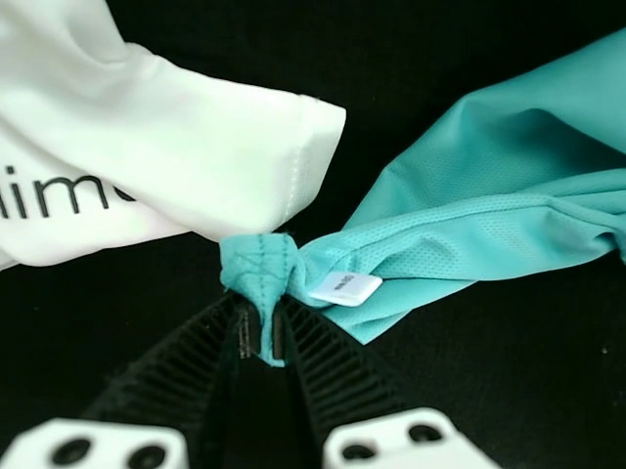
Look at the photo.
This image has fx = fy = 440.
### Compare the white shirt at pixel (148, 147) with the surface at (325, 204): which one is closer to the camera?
white shirt at pixel (148, 147)

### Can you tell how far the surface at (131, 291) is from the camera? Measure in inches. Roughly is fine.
8

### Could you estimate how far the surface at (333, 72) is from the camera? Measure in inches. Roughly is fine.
7

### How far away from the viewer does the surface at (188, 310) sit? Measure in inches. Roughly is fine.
8

